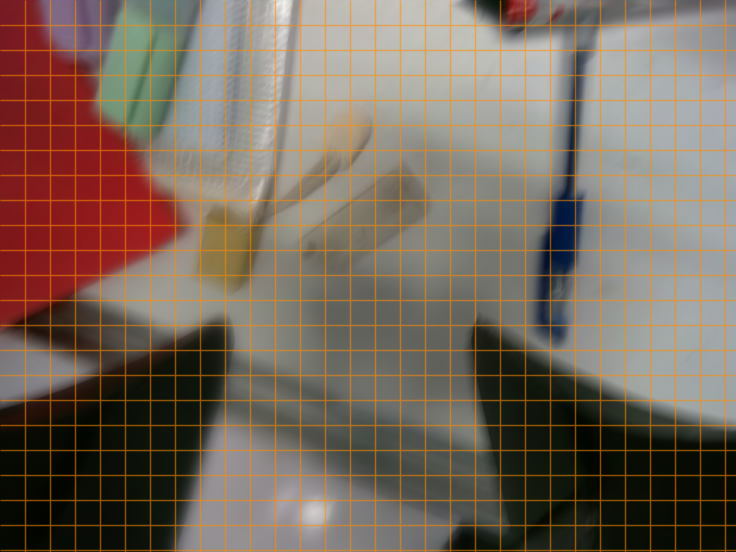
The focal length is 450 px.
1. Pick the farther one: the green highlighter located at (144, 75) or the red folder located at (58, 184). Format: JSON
{"value": "red folder"}
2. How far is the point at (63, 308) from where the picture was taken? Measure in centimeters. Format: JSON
{"value_cm": 25.0}
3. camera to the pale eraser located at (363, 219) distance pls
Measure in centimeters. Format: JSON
{"value_cm": 18.9}
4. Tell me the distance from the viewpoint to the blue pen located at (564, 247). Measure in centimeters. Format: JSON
{"value_cm": 17.6}
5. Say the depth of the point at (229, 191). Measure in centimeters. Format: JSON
{"value_cm": 19.0}
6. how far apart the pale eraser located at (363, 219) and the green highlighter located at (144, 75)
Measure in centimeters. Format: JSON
{"value_cm": 9.8}
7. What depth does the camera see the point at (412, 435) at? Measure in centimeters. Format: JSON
{"value_cm": 24.1}
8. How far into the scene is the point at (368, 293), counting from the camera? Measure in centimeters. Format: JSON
{"value_cm": 20.8}
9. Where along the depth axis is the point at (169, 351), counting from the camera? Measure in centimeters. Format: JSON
{"value_cm": 11.2}
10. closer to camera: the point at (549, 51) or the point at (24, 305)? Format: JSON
{"value": "point at (549, 51)"}
